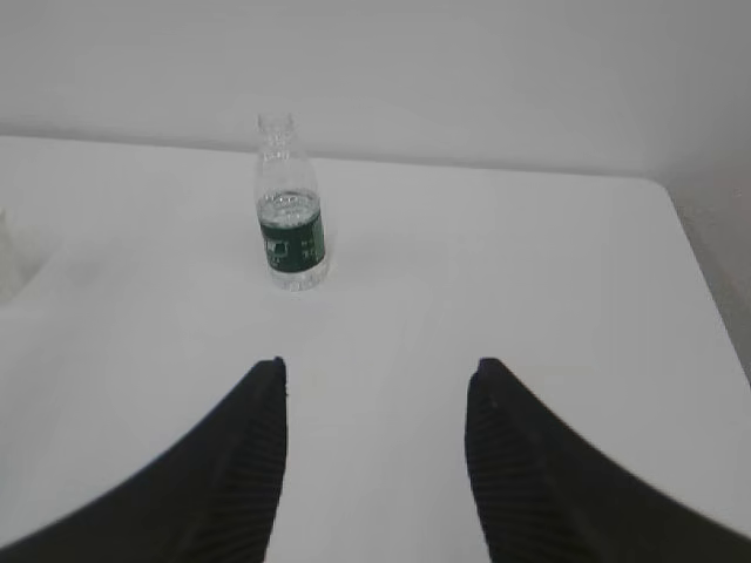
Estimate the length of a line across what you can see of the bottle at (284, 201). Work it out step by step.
Actual size: about 5.8 cm
Edge pixels: (256, 205), (319, 197)
Apparent size = sqrt((319 - 256)^2 + (205 - 197)^2) = 64 px
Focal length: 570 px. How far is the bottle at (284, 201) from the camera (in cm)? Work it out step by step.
Distance from the camera = focal length * actual size / apparent size = 570 * 5.8 / 64 = 51.7 cm
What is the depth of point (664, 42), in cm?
63.9
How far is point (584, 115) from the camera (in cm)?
70.8
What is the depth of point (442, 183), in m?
0.730
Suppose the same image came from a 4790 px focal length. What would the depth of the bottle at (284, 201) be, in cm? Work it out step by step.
Distance from the camera = focal length * actual size / apparent size = 4790 * 5.8 / 64 = 434.1 cm
